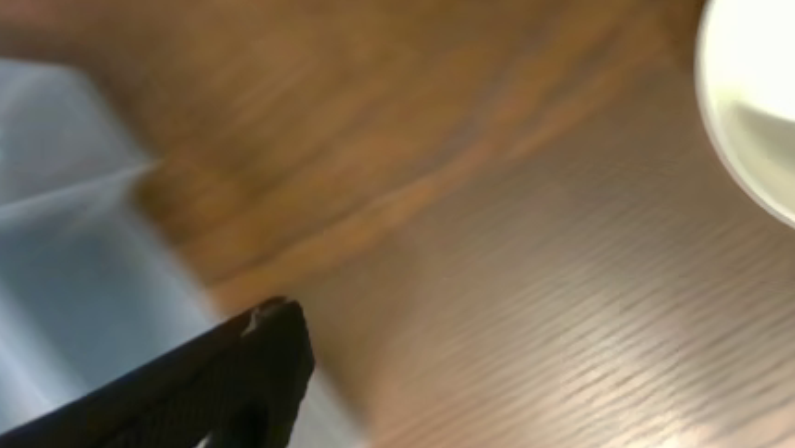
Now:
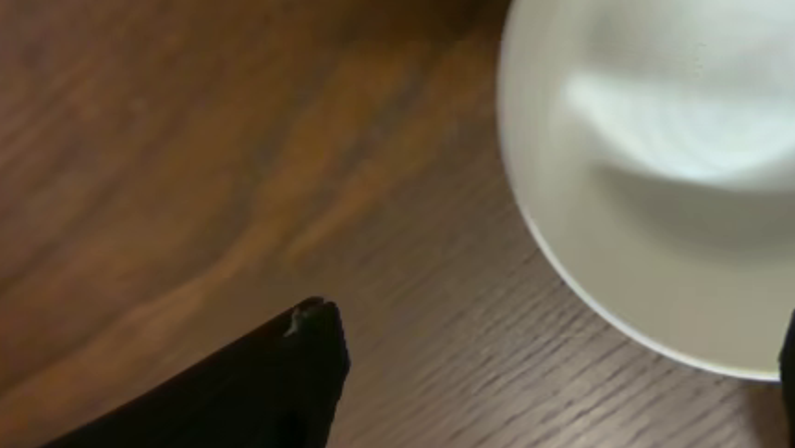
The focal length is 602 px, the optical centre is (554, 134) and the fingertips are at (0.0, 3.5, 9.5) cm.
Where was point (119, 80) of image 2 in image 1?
[386, 30]
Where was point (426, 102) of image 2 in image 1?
[617, 54]
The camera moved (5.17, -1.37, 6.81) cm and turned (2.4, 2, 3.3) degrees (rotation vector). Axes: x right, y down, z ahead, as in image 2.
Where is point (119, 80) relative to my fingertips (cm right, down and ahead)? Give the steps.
Match in image 1: (386, 30)
Lens distortion: small
Corrected for the turn = (386, 30) rotated by (-2.4, -2, -3.3) degrees = (359, 65)
Parallax in x = 359 − 119 = 240 px
Pixels from centre = 359 − 554 = -195 px
Depth = (focal length × move right − pixels from centre × move ahead) ÷ parallax = (602 × 5.17 − (-195) × 6.81) ÷ 240 = (3112.34 − (-1327.95)) ÷ 240 = 4440.29 ÷ 240 = 18.5 cm
Right of the camera ≈ -13.6 cm
Down from the camera ≈ -1.7 cm
From the fingertips = (right, down, depth) − fingertips = (-13.6, -1.7, 18.5) − (0.0, 3.5, 9.5) = (-13.6, -5.2, 9.0) cm
Between the fingers? no
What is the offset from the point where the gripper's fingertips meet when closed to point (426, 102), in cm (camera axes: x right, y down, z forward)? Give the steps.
Match in image 1: (617, 54)
Lens distortion: small
Corrected for the turn = (617, 54) rotated by (-2.4, -2, -3.3) degrees = (592, 77)
Parallax in x = 592 − 426 = 166 px
Pixels from centre = 592 − 554 = 38 px
Depth = (focal length × move right − pixels from centre × move ahead) ÷ parallax = (602 × 5.17 − 38 × 6.81) ÷ 166 = (3112.34 − 258.78) ÷ 166 = 2853.56 ÷ 166 = 17.2 cm
Right of the camera = (x − centre x) × depth ÷ focal length = (426 − 554) × 17.2 ÷ 602 = -3.7 cm
Down from the camera = (y − centre y) × depth ÷ focal length = (102 − 134) × 17.2 ÷ 602 = -0.9 cm
From the fingertips = (right, down, depth) − fingertips = (-3.7, -0.9, 17.2) − (0.0, 3.5, 9.5) = (-3.7, -4.4, 7.7) cm
Between the fingers? no
